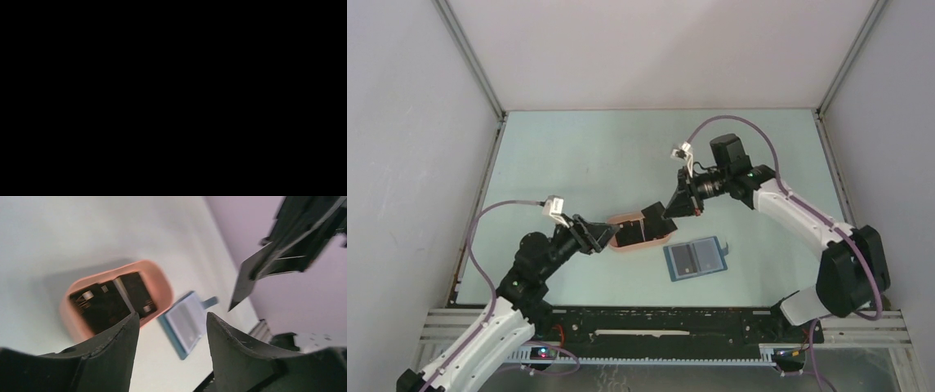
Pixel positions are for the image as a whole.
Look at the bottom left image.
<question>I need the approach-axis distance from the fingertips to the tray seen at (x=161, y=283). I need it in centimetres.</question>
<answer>16.0</answer>
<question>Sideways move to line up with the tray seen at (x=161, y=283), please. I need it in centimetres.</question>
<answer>left: 2.5</answer>
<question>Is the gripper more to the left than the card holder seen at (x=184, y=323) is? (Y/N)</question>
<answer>Y</answer>
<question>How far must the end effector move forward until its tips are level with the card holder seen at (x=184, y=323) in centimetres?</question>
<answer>11.6</answer>
